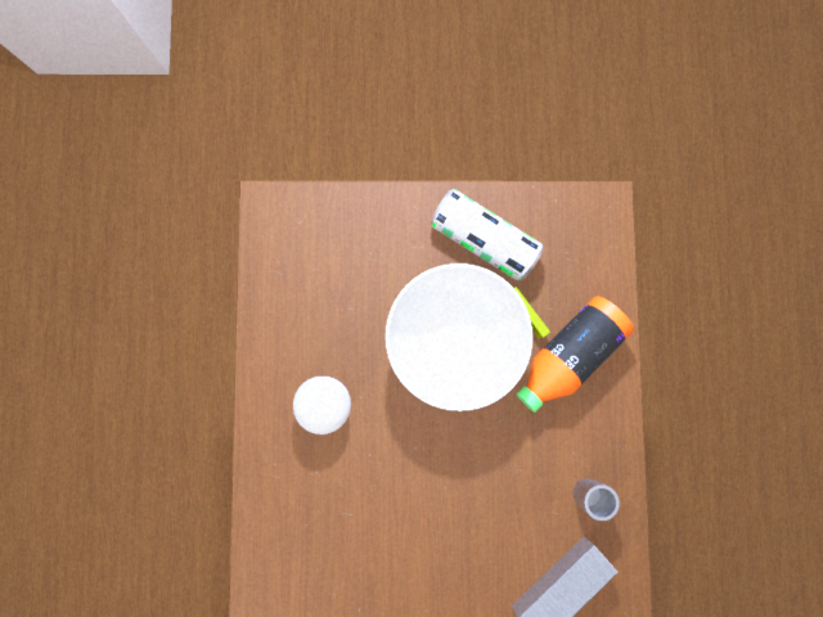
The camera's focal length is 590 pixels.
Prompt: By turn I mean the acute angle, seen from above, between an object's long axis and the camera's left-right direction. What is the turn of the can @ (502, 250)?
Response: about 33 deg

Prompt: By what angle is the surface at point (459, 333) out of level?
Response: about 0 deg

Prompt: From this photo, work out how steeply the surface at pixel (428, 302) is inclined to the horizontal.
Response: about 53 deg

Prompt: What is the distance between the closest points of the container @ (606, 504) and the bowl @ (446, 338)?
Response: about 15 cm

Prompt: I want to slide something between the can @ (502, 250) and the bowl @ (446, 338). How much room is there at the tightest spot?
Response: about 3 cm

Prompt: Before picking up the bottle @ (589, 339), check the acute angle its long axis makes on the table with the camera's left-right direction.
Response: about 44 deg

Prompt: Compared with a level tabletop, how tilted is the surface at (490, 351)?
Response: about 49 deg

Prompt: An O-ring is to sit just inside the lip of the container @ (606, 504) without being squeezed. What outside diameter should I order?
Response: about 3 cm

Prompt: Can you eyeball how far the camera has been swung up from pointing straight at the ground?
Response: about 6 deg

